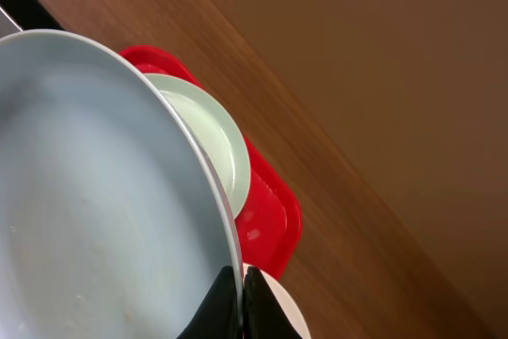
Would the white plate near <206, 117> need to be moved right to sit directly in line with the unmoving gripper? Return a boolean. True
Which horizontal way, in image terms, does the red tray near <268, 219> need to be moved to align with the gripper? left
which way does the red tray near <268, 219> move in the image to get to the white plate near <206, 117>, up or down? up
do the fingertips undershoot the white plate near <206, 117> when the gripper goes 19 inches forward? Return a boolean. False
